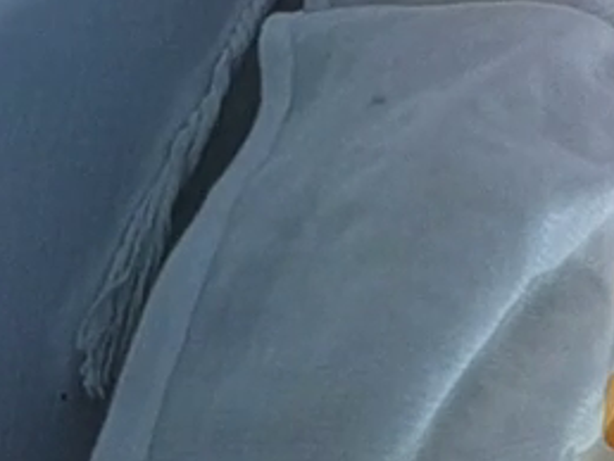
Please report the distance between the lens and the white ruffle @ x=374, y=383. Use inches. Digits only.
3.9
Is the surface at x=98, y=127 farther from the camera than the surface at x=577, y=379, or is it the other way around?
surface at x=98, y=127
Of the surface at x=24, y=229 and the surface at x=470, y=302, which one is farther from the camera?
surface at x=24, y=229
